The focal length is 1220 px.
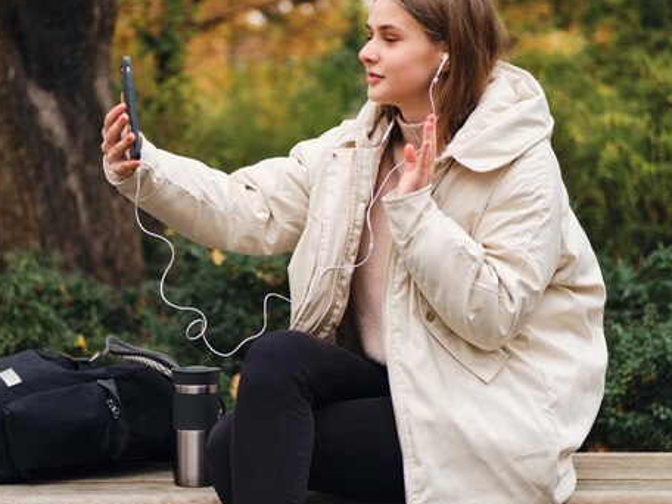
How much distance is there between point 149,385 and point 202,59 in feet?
38.9

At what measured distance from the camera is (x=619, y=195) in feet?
18.7

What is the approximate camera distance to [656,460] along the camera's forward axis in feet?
11.2

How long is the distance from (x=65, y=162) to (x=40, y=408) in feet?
9.51

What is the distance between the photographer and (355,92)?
9.47 metres

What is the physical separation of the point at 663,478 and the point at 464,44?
1.25 metres

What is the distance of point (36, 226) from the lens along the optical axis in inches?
230

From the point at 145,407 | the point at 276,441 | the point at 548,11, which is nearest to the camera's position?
the point at 276,441

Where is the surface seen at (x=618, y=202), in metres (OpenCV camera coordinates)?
(1.33, -0.23, 5.75)

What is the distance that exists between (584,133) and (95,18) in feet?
8.23

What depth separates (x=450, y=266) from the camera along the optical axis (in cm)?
265

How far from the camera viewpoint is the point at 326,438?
9.31ft

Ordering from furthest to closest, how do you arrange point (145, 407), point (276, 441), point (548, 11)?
point (548, 11) → point (145, 407) → point (276, 441)

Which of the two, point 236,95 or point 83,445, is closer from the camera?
point 83,445

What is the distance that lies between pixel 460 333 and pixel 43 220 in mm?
3487

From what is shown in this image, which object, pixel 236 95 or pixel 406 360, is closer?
pixel 406 360

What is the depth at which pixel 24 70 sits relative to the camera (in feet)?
18.5

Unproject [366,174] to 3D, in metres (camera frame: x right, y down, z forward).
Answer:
(0.08, -0.20, 3.07)

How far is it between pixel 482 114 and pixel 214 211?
0.76m

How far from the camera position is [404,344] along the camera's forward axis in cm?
280

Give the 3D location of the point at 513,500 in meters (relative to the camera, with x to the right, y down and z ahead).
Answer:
(0.41, 0.57, 2.80)

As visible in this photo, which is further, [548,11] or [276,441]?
[548,11]

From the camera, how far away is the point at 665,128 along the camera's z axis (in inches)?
224
